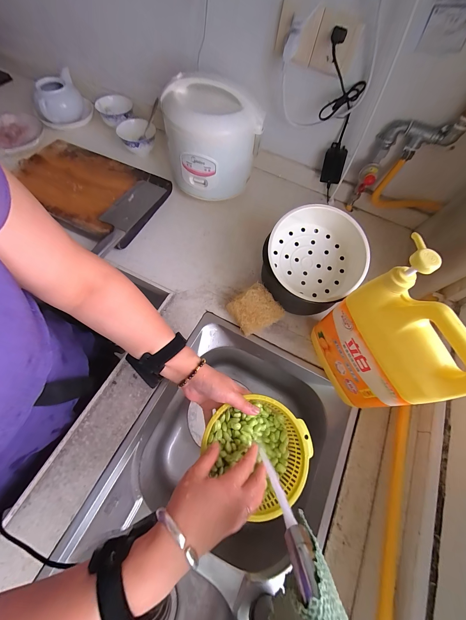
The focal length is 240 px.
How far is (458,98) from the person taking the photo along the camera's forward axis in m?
0.47

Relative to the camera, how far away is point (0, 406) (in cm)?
20.8

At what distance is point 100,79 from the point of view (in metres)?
0.79

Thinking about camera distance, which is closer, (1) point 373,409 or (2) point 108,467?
(2) point 108,467

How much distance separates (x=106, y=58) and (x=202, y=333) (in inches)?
36.08

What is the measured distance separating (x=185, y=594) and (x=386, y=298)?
29.36 inches

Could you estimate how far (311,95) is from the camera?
573mm

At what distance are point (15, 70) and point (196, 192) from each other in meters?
0.90

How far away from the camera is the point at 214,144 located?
516 millimetres

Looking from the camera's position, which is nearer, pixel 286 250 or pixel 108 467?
pixel 108 467

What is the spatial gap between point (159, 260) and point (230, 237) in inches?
8.08

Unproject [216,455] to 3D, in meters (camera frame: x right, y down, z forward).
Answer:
(-0.022, 0.190, 0.309)

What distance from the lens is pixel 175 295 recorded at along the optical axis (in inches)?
21.67

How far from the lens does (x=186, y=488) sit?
26.1 centimetres

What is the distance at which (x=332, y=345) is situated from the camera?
440mm

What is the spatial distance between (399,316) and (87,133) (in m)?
0.97

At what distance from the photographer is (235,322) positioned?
1.756 feet

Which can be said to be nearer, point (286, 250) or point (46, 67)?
point (286, 250)

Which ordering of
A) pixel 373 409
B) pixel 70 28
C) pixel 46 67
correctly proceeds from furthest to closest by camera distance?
pixel 46 67 → pixel 70 28 → pixel 373 409

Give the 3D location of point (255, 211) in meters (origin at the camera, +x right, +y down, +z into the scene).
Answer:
(0.067, -0.300, 0.721)

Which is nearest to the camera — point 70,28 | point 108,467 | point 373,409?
point 108,467

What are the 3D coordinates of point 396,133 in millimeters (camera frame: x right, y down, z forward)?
(366, -394, 531)

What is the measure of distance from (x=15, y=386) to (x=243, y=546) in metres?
0.49
